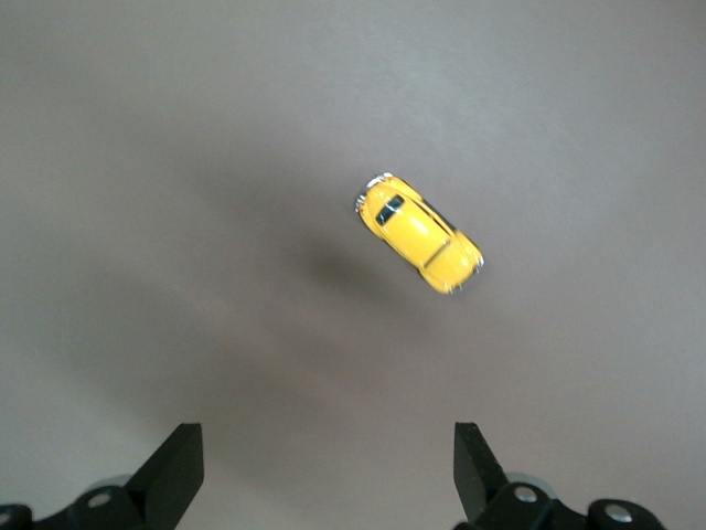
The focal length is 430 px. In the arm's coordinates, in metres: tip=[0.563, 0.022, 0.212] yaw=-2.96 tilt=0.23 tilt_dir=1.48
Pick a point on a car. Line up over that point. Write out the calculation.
Car: pixel (420, 234)
Going straight down, the gripper lands at: (358, 268)
Gap right in the image ≈ 0.049 m
Gap up in the image ≈ 0.038 m
Image right, in the arm's axes = (cos(yaw), sin(yaw)) = (cos(-2.96), sin(-2.96)) = (-0.984, -0.181)
Image up, in the arm's axes = (-sin(yaw), cos(yaw)) = (0.181, -0.984)
Move = gap right × image right + gap up × image up = 0.049 × (-0.984, -0.181) + 0.038 × (0.181, -0.984) = (-0.041, -0.046) m
Target = tip + move = (0.563, 0.022) + (-0.041, -0.046) = (0.522, -0.024) m
Distance to move = √((-0.041)² + (-0.046)²) = 0.062 m
Lined up to begin with (within 0.02 m)? 0.062 ≥ 0.02, so no
